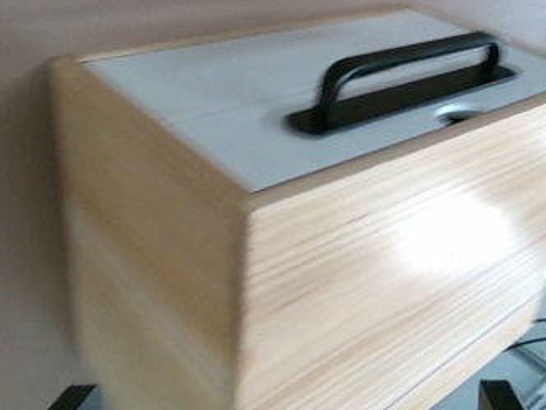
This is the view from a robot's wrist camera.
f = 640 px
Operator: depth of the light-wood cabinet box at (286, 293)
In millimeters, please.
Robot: 310 millimeters
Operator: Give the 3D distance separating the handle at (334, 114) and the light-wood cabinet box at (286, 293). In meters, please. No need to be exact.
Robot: 0.10 meters
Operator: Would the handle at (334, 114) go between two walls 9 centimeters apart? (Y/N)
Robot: Y
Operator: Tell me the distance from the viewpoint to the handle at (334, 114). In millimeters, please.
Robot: 351 millimeters
